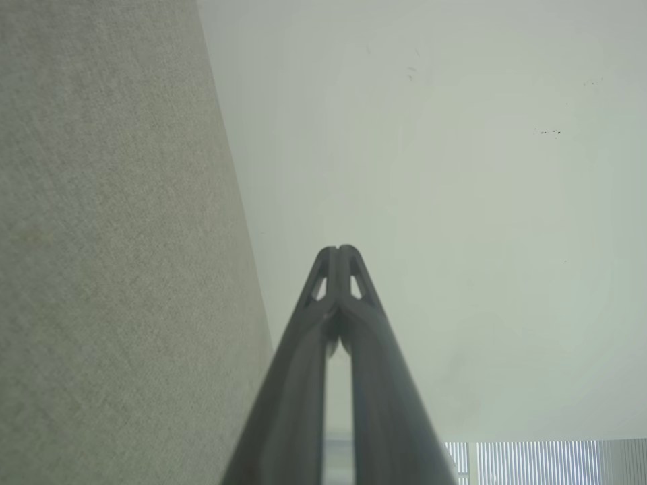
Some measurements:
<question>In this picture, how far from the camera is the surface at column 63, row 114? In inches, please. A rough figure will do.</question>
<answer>Its depth is about 6 inches.</answer>
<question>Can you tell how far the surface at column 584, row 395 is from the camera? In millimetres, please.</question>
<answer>Depth: 874 millimetres.</answer>
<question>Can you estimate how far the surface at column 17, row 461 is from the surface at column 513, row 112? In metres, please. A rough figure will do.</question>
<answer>Roughly 0.68 metres in a straight line.</answer>
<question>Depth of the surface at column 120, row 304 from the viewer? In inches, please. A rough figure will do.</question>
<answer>Somewhere near 8 inches.</answer>
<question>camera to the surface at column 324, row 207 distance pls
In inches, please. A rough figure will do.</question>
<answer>Depth: 26 inches.</answer>
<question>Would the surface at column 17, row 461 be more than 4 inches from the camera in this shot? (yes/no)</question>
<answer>yes</answer>
